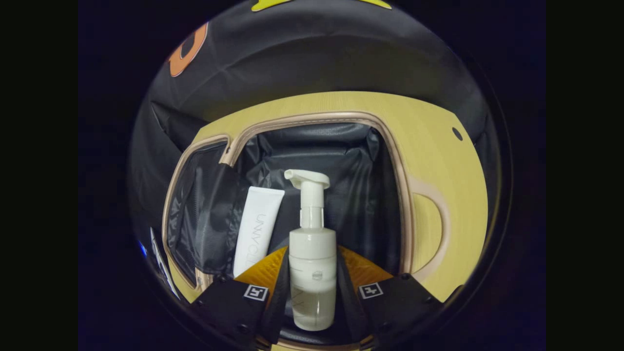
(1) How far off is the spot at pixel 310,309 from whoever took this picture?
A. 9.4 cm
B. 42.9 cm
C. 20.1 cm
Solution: A
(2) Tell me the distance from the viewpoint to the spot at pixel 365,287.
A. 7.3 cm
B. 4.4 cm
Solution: A
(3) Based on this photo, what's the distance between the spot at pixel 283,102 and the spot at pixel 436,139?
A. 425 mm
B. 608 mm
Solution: A
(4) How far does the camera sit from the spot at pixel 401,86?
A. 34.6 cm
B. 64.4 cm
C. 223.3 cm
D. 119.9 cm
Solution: A
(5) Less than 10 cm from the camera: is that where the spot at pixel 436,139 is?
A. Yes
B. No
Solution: B
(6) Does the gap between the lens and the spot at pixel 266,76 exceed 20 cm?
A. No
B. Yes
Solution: B
